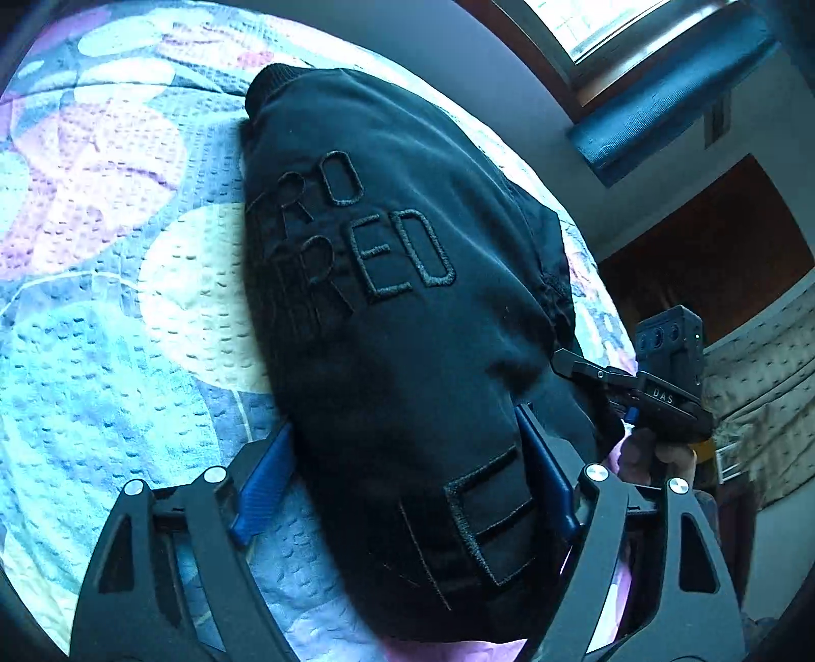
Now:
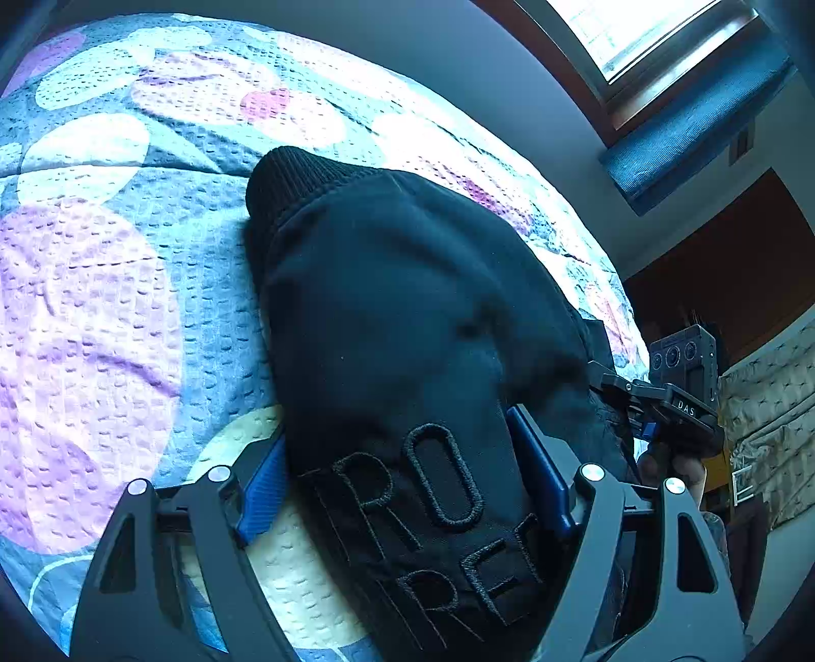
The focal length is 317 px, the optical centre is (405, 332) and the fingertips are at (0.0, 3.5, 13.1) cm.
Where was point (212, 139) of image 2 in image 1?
[218, 74]
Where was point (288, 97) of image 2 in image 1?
[271, 56]
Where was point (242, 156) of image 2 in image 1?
[238, 83]
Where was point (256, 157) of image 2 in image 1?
[248, 83]
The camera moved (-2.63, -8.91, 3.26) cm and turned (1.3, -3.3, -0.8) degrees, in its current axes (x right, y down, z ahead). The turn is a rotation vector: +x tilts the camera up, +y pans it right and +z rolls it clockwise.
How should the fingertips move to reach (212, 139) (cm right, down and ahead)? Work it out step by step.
Same point in image 1: (218, 74)
Lens distortion: too large to triangulate
Depth by eye ≈ 12.7 cm
Right of the camera ≈ -10.8 cm
Down from the camera ≈ -10.7 cm
Offset = (right, down, depth) - fingertips = (-10.8, -10.7, 12.7) - (0.0, 3.5, 13.1) = (-10.8, -14.2, -0.4) cm
Would the fingertips close on that exact spot? no
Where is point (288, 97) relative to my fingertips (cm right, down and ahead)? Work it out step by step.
Same point in image 1: (271, 56)
Lens distortion: too large to triangulate
Depth by eye ≈ 17.6 cm
Right of the camera ≈ -8.8 cm
Down from the camera ≈ -17.6 cm
Offset = (right, down, depth) - fingertips = (-8.8, -17.6, 17.6) - (0.0, 3.5, 13.1) = (-8.8, -21.1, 4.5) cm
Would the fingertips close on that exact spot? no
